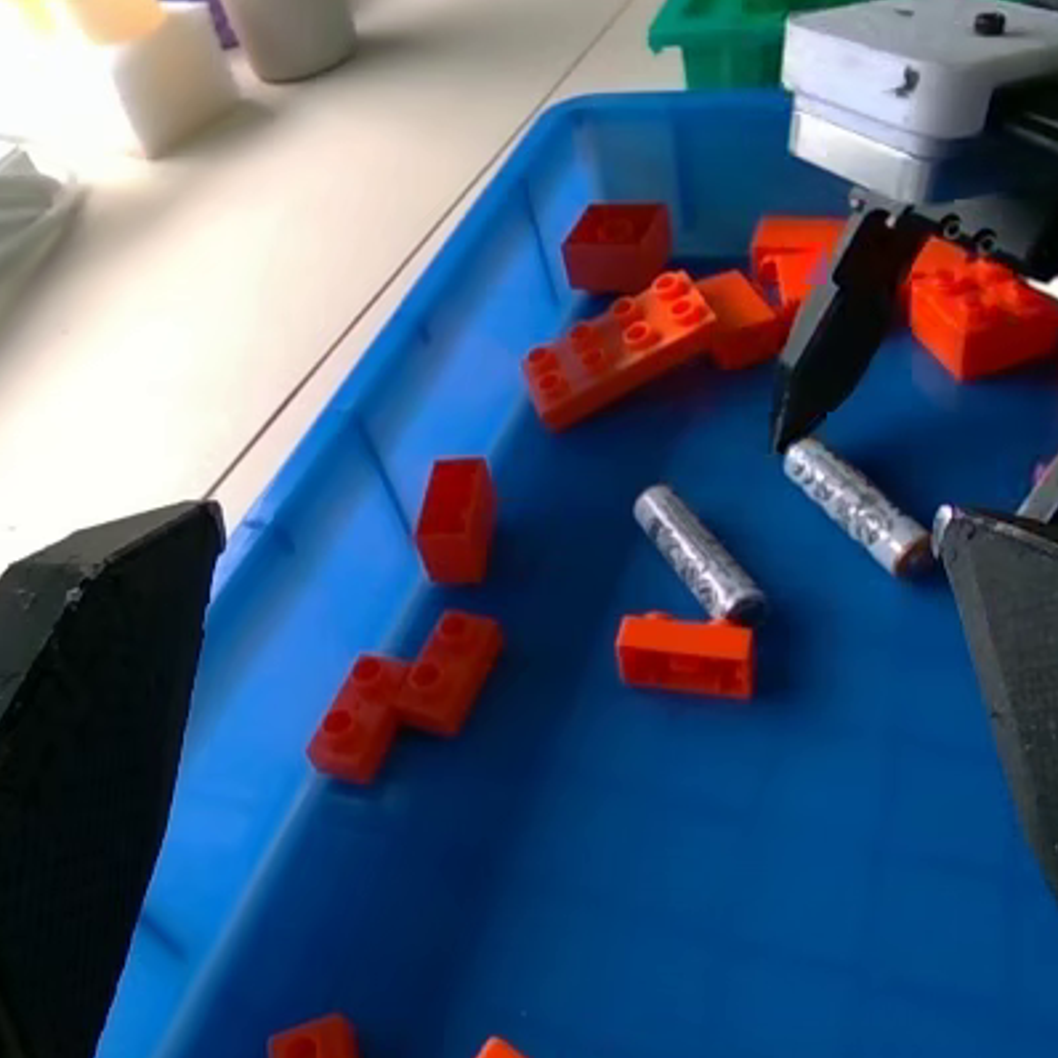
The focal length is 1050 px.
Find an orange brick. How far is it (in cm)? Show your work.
Position in the image: (655, 333)
Edge pixels: (533, 398), (702, 303)
Span in pixels = √((702 - 533)² + (398 - 303)²) = 194 px
Actual span ≈ 5.7 cm
Distance = focal length × actual span / span in pixels = 1050 × 5.7 / 194 = 30.9 cm
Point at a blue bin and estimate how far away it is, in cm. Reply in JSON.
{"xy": [780, 891], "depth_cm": 20.2}
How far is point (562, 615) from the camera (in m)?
0.264
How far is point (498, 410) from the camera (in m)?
0.323
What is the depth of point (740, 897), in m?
0.203
